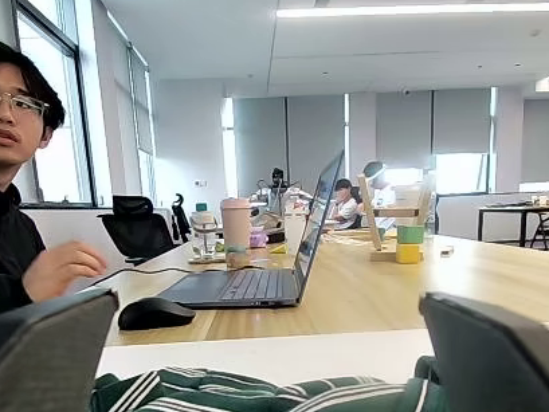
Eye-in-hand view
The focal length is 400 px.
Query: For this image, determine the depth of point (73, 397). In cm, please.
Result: 7.1 cm
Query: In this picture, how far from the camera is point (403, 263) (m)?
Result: 0.805 m
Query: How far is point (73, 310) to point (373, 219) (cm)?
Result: 92.2 cm
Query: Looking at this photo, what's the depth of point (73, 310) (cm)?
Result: 7.2 cm
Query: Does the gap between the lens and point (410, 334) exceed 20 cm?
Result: yes
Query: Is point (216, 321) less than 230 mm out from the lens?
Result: no
